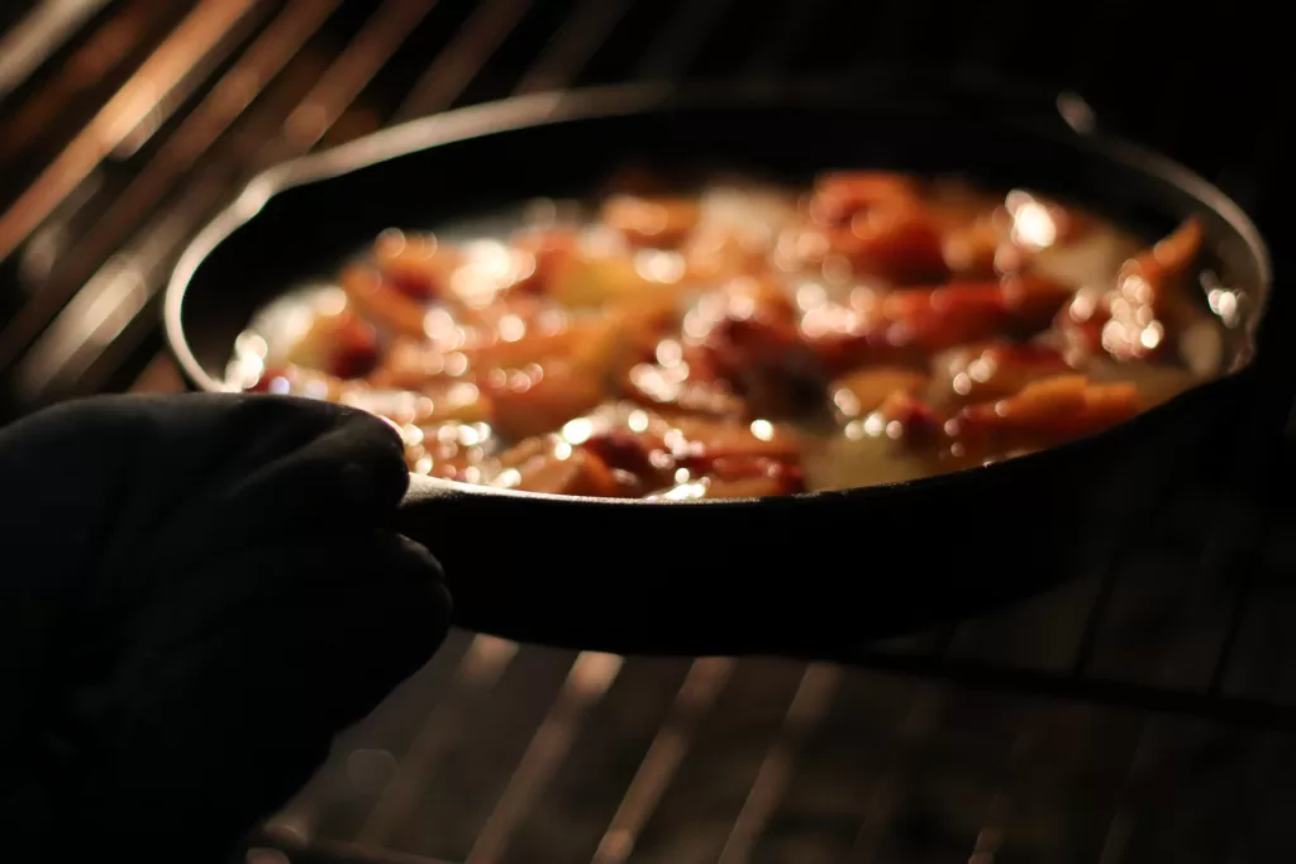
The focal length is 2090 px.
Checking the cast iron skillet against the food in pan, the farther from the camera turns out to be the food in pan.
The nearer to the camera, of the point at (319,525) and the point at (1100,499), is the point at (319,525).
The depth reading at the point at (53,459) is 36.9 centimeters.
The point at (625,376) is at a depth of 51.1 centimeters.
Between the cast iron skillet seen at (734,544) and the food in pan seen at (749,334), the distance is 11.6 centimeters.
